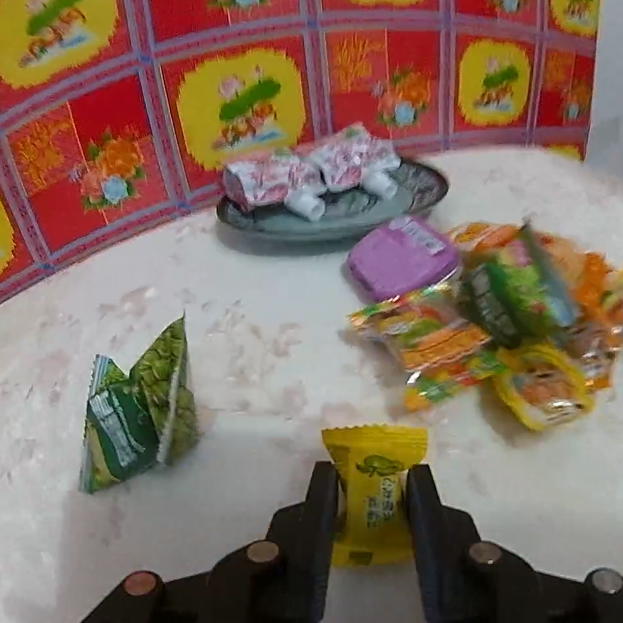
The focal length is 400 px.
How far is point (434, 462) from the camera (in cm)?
14.0
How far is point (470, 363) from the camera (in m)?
0.150
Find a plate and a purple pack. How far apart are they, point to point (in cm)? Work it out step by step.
Plate: at (352, 213), depth ≈ 27.4 cm
Purple pack: at (404, 255), depth ≈ 19.8 cm
Difference in the image plane ≈ 6.1 cm
Depth difference = 27.4 − 19.8 = 7.6 cm
Total distance = √(difference in the image plane² + depth difference²) = √(6.1² + 7.6²) = 9.7 cm
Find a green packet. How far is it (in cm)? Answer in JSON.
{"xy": [140, 422], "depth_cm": 12.6}
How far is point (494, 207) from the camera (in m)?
0.282
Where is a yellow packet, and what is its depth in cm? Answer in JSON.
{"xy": [371, 457], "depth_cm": 11.3}
